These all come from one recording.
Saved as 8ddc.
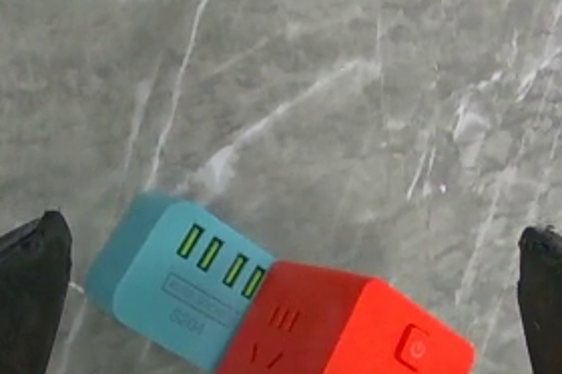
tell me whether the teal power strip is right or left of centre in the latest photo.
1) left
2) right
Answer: 1
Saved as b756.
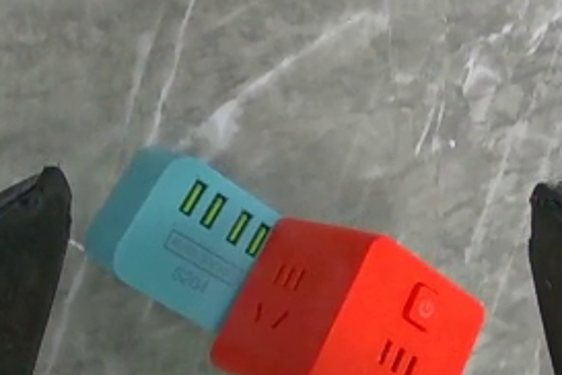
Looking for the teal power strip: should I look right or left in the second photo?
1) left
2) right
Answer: 1
